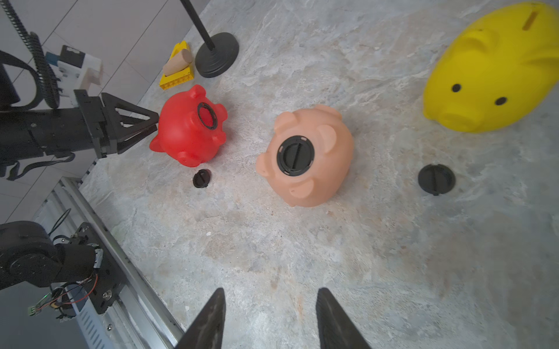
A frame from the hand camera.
1. After swapping the peach-pink piggy bank with the black plug, is the peach-pink piggy bank on the left or right side of the black plug, as seen by the camera?
left
2. If the camera image were accidentally flipped horizontally once, which side of the gripper would the black plug be on, right or left?
right
3. Stretching a string straight from the camera to each, which of the black plug or the peach-pink piggy bank needs less string?
the peach-pink piggy bank
4. If someone wrongly assumed the peach-pink piggy bank and the black plug were equally far from the camera, would they overestimate or underestimate how big the peach-pink piggy bank is compared with the black plug?
overestimate
